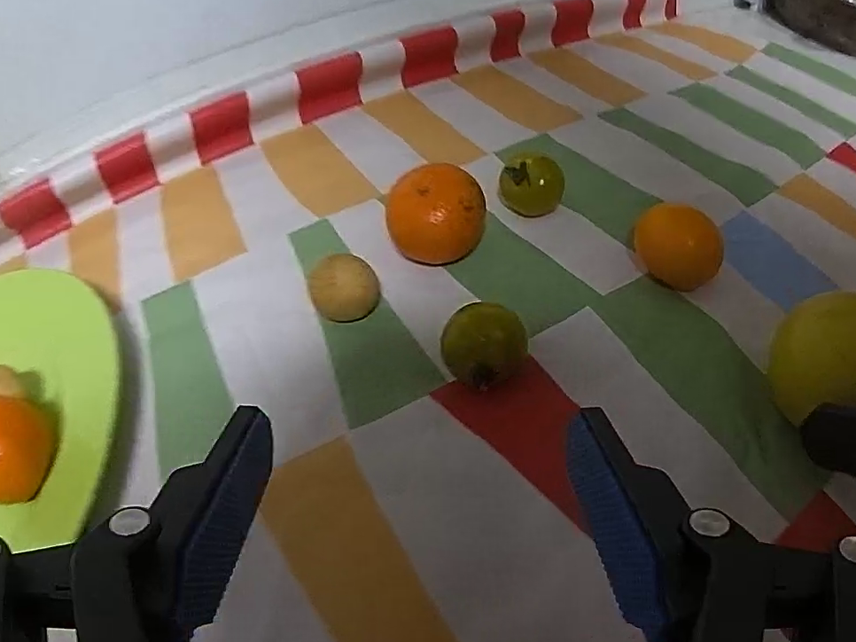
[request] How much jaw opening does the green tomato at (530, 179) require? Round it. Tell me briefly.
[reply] 3 cm wide.
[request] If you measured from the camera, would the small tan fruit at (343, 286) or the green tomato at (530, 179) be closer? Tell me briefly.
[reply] The small tan fruit is in front.
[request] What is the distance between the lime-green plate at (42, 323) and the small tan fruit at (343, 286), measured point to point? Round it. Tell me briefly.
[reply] Looks like 15 cm.
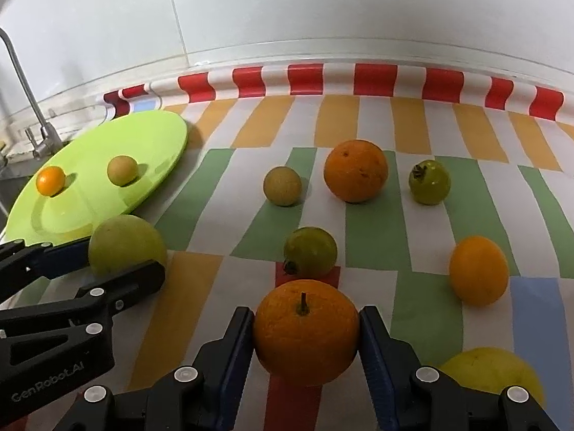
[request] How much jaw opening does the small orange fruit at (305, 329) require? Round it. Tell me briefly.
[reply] 4 cm wide.
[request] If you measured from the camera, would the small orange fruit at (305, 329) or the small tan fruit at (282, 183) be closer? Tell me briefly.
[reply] The small orange fruit is in front.
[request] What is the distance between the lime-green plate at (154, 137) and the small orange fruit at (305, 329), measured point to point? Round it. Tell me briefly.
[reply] Looks like 27 cm.
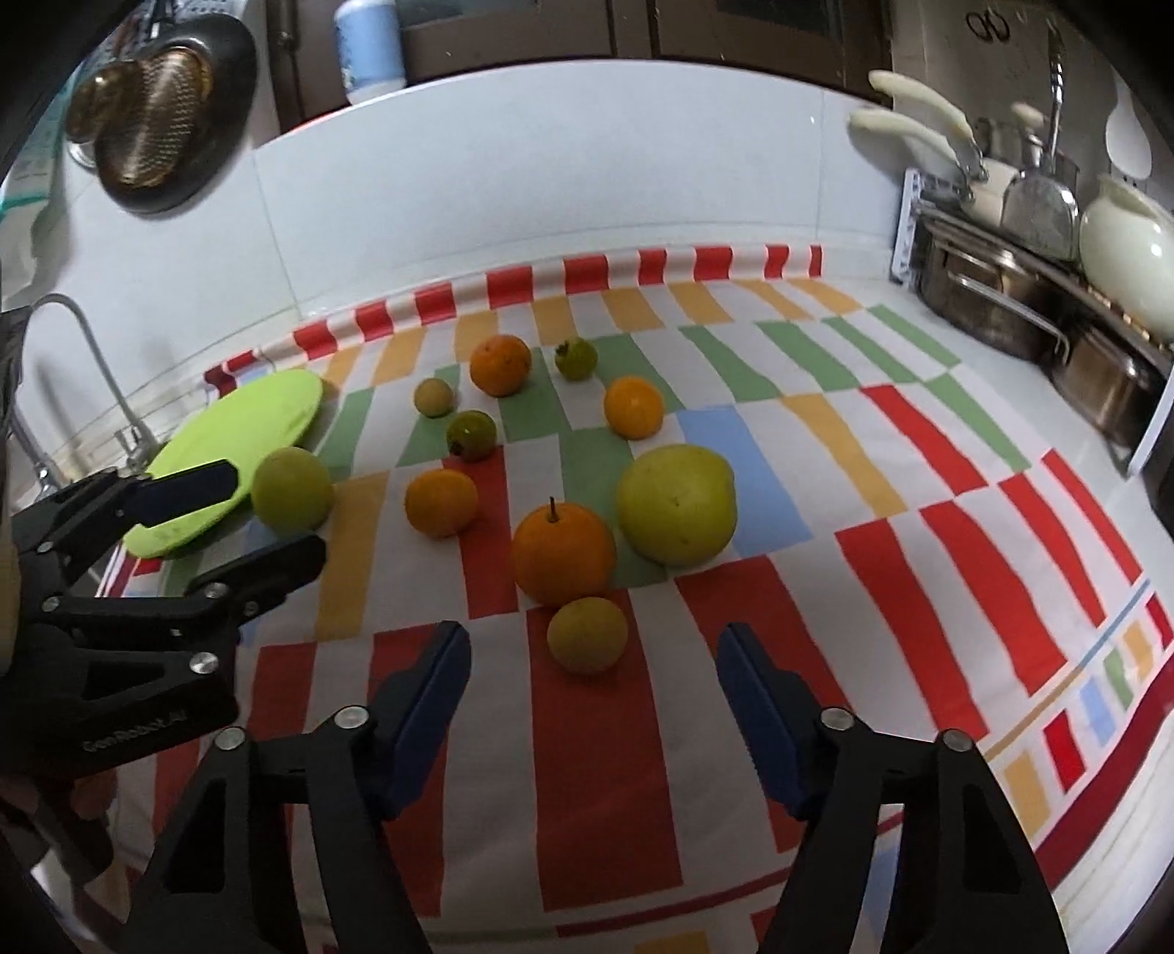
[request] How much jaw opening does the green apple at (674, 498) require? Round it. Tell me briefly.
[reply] 4 cm wide.
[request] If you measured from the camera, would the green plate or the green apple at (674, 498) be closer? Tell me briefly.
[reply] The green apple is in front.
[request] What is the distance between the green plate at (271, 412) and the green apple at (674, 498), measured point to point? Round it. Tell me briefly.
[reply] Looks like 35 cm.
